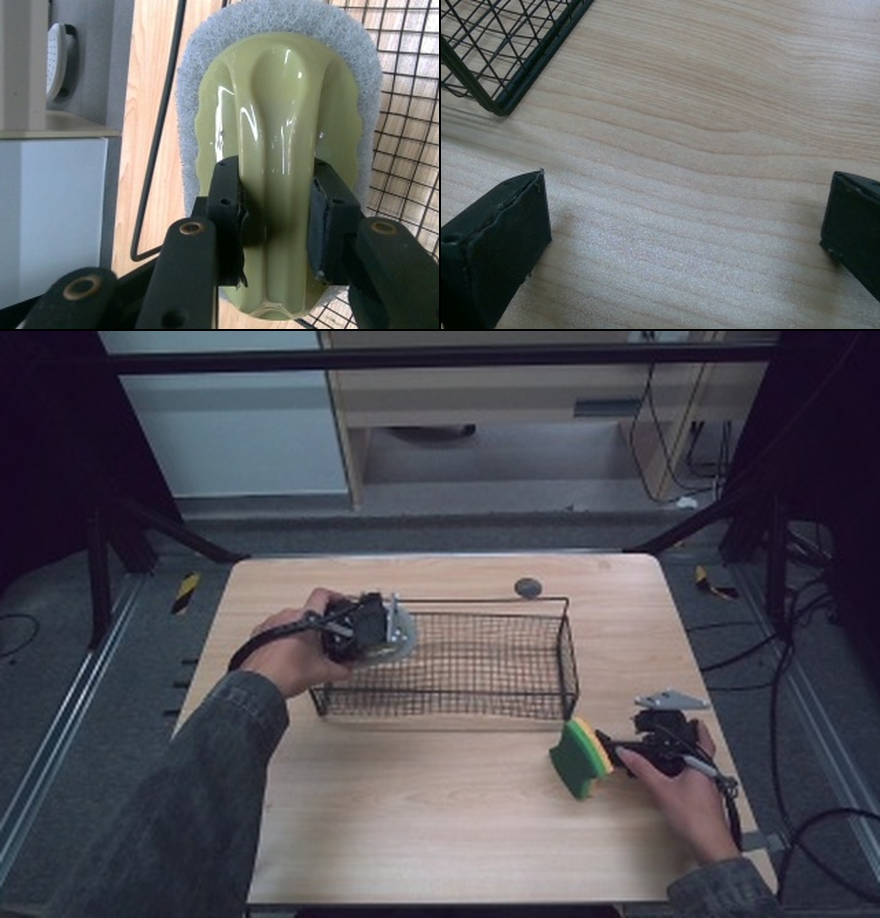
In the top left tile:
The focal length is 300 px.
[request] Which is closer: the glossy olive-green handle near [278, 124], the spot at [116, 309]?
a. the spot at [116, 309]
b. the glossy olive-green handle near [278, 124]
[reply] a
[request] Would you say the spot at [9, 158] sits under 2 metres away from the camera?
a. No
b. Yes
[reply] b
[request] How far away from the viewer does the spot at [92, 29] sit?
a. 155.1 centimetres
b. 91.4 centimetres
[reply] a
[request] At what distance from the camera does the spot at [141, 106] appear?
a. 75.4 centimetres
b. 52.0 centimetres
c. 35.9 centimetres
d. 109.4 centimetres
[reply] c
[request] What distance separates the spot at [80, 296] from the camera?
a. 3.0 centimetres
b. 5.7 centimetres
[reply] b
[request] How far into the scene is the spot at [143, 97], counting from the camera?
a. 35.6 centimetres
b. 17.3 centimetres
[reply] a
